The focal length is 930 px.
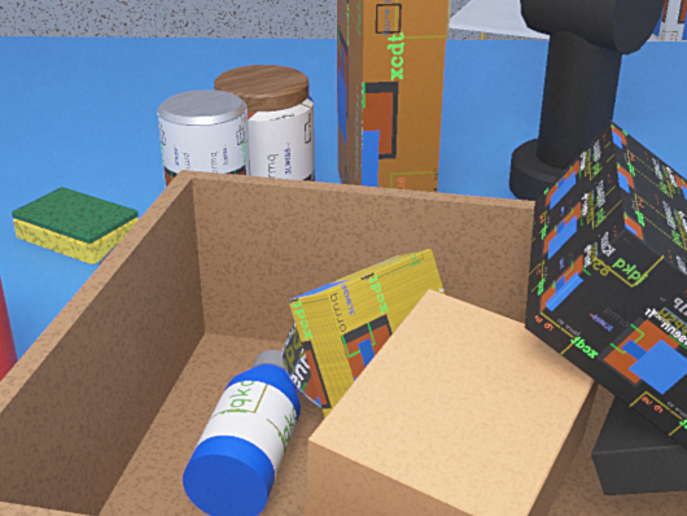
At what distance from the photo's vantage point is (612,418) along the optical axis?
44.8 cm

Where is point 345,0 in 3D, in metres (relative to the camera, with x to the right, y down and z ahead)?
(0.002, -0.207, 0.746)

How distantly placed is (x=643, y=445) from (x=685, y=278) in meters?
0.09

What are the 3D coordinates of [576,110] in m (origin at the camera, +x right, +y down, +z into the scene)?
(0.193, -0.122, 0.770)

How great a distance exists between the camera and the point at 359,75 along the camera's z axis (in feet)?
2.26

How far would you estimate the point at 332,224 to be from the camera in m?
0.58

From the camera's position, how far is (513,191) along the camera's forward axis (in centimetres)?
82.5

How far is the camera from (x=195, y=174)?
1.925 ft

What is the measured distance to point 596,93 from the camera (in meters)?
0.76

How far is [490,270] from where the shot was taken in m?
0.57

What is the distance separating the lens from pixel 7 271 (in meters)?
0.72

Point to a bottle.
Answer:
[244, 442]
